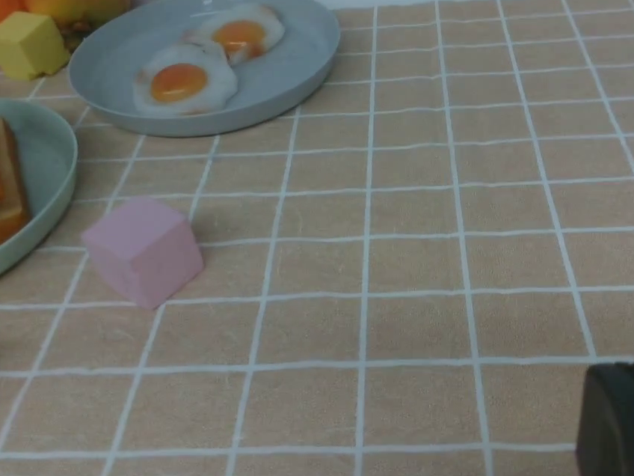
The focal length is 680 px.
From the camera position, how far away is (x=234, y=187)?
38.9 centimetres

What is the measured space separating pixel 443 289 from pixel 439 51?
0.766ft

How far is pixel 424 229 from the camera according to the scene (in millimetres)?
342

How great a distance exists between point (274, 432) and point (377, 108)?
0.238 m

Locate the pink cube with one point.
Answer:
(142,251)

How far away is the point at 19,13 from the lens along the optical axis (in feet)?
1.661

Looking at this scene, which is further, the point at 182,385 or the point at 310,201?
the point at 310,201

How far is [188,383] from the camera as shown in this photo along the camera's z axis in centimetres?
29.0

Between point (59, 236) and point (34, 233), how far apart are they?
0.78 inches

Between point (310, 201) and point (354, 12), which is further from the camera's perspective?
point (354, 12)

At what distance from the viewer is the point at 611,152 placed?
0.370 meters

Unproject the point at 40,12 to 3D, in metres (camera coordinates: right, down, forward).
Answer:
(-0.197, -0.161, 0.504)

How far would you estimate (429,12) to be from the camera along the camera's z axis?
0.528 meters

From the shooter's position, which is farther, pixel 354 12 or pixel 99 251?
pixel 354 12

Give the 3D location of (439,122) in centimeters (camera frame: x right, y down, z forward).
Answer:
(7.5, -7.1, 41.4)

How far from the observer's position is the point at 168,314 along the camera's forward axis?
1.053 feet

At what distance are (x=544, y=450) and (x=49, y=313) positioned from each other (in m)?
0.232

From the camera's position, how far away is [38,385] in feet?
0.987
